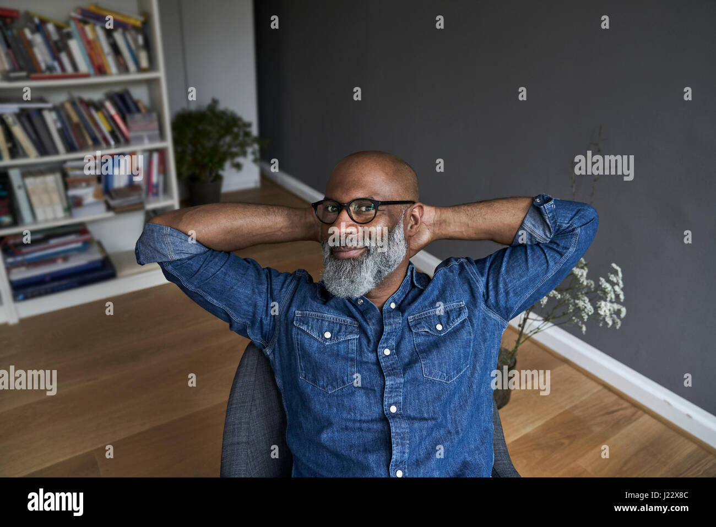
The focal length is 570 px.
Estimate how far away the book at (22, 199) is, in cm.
287.1
